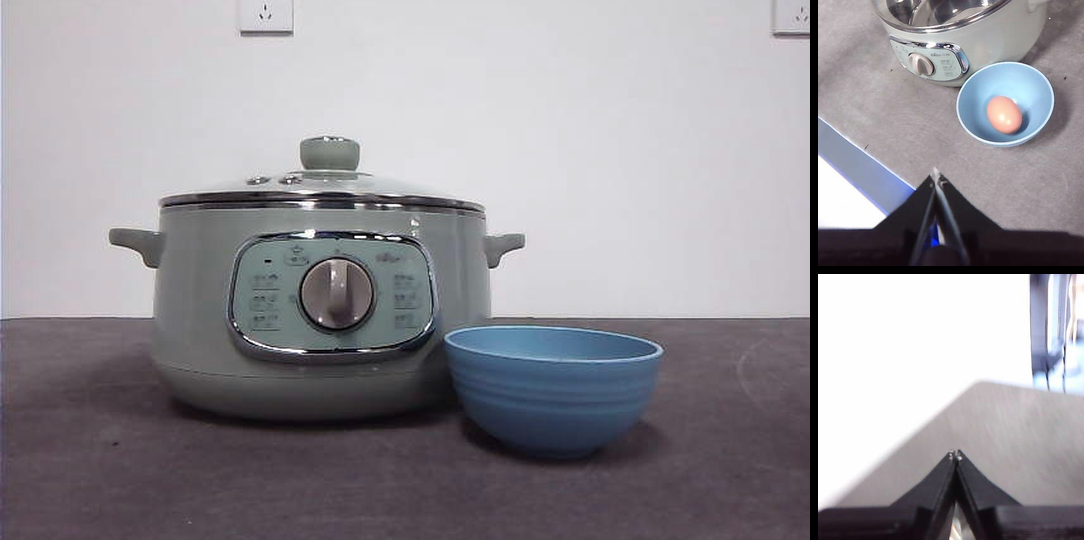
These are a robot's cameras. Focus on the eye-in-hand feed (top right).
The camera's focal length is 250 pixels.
**Depth to the egg at x=1003, y=114, please.**
Roughly 0.329 m

**Planning a pinch grasp on the egg at x=1003, y=114: how wide is it?**
Roughly 0.054 m

